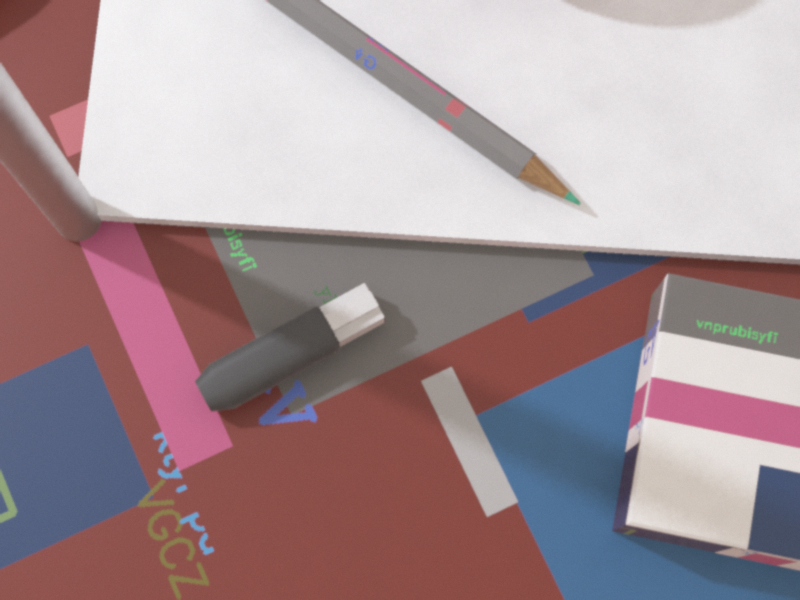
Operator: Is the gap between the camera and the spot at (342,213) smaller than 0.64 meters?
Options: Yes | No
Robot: Yes
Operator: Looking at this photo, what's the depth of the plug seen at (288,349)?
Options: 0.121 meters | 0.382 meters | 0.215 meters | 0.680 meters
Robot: 0.382 meters
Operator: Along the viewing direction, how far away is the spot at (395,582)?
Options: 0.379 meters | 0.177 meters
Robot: 0.379 meters
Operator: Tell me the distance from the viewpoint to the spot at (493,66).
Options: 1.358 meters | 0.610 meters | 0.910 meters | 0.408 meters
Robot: 0.408 meters
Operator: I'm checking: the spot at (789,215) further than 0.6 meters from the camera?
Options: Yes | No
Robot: No
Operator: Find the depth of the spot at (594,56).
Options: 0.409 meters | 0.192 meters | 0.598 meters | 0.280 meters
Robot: 0.409 meters
